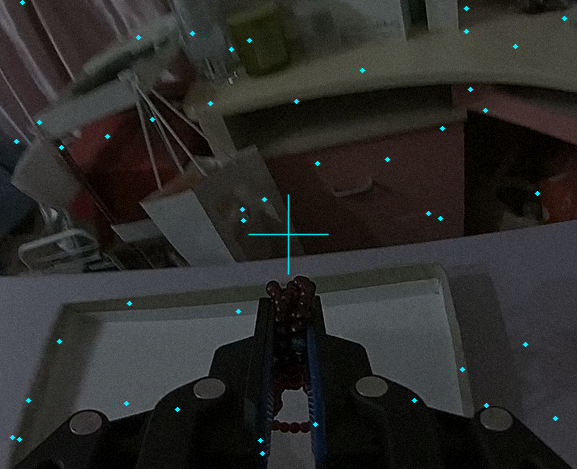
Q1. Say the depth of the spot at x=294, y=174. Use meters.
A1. 0.629

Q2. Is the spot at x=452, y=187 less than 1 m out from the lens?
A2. yep

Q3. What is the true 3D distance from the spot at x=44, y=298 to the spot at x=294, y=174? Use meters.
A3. 0.411

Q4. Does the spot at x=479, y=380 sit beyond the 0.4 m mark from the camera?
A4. nope

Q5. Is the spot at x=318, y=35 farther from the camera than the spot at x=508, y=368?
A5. yep

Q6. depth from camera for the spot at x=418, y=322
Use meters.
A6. 0.227

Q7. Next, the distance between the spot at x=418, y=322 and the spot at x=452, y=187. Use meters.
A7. 0.478

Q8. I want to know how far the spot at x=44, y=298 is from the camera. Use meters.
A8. 0.351

